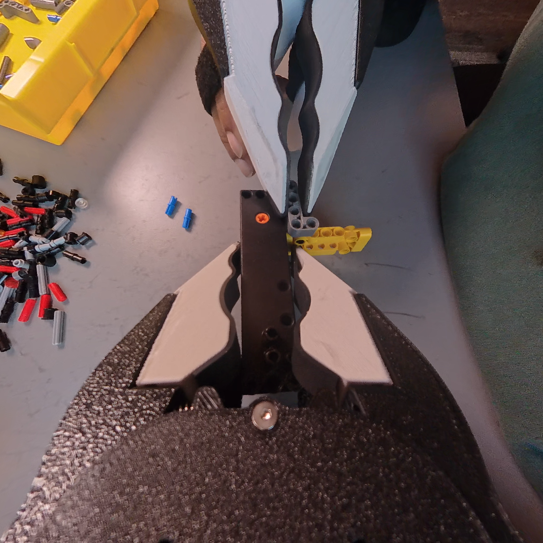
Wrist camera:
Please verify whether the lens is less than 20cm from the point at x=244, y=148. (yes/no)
yes
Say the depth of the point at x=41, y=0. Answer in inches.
approx. 8.7in
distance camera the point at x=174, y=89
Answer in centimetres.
approx. 21.7cm
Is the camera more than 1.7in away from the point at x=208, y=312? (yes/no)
yes
